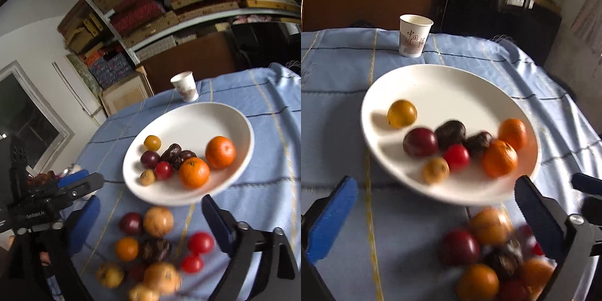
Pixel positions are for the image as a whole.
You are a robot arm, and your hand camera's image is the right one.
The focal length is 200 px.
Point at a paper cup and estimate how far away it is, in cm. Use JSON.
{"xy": [415, 39], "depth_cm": 39.1}
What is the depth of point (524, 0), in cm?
107.1
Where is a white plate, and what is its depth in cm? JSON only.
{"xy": [406, 78], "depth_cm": 31.5}
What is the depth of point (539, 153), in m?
0.25
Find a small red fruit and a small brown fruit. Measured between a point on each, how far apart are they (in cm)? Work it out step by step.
Small red fruit: at (456, 157), depth ~ 21.8 cm
Small brown fruit: at (435, 170), depth ~ 20.3 cm
Offset in the image plane ~ 2.6 cm
Depth offset = 21.8 - 20.3 = 1.5 cm
Straight-line distance = sqrt(offset in the image plane**2 + depth offset**2) = sqrt(2.6**2 + 1.5**2) = 3.0 cm
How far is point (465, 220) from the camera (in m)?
0.20
